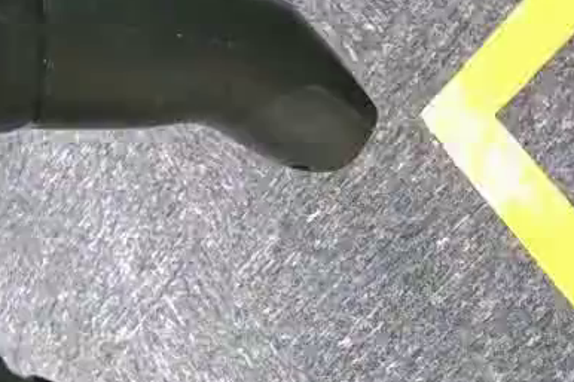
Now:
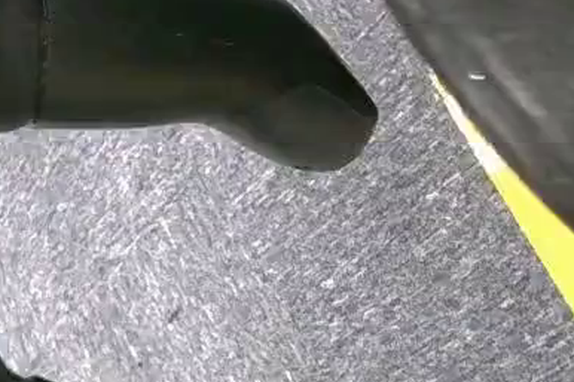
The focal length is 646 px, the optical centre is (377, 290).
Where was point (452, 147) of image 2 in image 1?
[457, 191]
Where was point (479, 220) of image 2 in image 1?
[494, 260]
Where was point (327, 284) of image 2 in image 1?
[344, 343]
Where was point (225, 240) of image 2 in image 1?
[234, 310]
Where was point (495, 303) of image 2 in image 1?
[521, 342]
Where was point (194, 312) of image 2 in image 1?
out of view
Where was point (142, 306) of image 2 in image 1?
out of view
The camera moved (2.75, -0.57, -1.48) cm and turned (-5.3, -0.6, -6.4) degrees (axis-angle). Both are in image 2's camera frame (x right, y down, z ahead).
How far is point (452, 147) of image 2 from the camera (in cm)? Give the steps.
Match in image 1: (457, 191)
Lens distortion: small
With the camera's turn undone = (457, 191) rotated by (5.3, 0.6, 6.4) degrees = (480, 139)
Shift in x = 480 − 452 = 28 px
Pixels from centre = 480 − 377 = 103 px
Depth = (focal length × move right − pixels from centre × move ahead) ÷ shift = (646 × 2.75 − 103 × (-1.48)) ÷ 28 = (1776.5 − (-152.44)) ÷ 28 = 1928.94 ÷ 28 = 68.9 cm
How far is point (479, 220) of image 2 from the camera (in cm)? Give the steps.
Match in image 1: (494, 260)
Lens distortion: small
With the camera's turn undone = (494, 260) rotated by (5.3, 0.6, 6.4) degrees = (508, 213)
Shift in x = 508 − 479 = 29 px
Pixels from centre = 508 − 377 = 131 px
Depth = (focal length × move right − pixels from centre × move ahead) ÷ shift = (646 × 2.75 − 131 × (-1.48)) ÷ 29 = (1776.5 − (-193.88)) ÷ 29 = 1970.38 ÷ 29 = 67.9 cm
